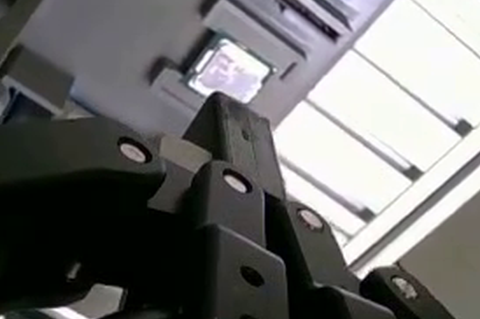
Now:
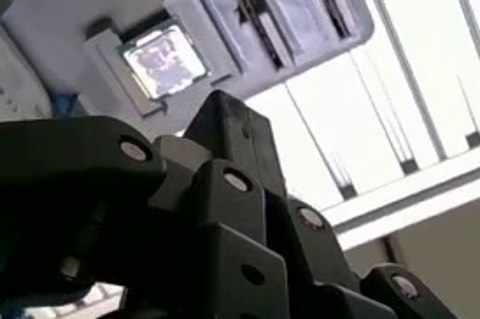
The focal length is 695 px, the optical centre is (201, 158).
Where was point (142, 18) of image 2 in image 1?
[192, 44]
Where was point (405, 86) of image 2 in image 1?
[477, 2]
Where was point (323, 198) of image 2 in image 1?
[441, 143]
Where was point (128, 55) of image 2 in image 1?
[193, 83]
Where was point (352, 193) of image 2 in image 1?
[468, 128]
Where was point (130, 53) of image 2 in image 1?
[194, 80]
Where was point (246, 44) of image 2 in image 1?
[297, 28]
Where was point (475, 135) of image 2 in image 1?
out of view
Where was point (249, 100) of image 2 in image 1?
[326, 78]
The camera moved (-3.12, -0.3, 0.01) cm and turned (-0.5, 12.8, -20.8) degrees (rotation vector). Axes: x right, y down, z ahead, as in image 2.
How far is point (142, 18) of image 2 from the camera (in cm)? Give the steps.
Match in image 1: (192, 44)
Lens distortion: small
Corrected for the turn = (192, 44) rotated by (0.5, -12.8, 20.8) degrees = (81, 11)
Disparity in x = 81 - 142 = -61 px
Pixels from centre = 81 - 201 = -120 px
Depth = (focal length · move right - pixels from centre · move ahead) / disparity = (695 · (-3.12) - (-120) · 0.01) / (-61) = (-2168.4 - (-1.2)) / (-61) = -2167.2 / (-61) = 35.5 cm
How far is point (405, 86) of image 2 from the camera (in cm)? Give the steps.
Match in image 1: (477, 2)
Lens distortion: small
Corrected for the turn = (477, 2) rotated by (0.5, -12.8, 20.8) degrees = (348, 81)
Disparity in x = 348 - 405 = -57 px
Pixels from centre = 348 - 201 = 147 px
Depth = (focal length · move right - pixels from centre · move ahead) / disparity = (695 · (-3.12) - 147 · 0.01) / (-57) = (-2168.4 - 1.47) / (-57) = -2169.87 / (-57) = 38.1 cm
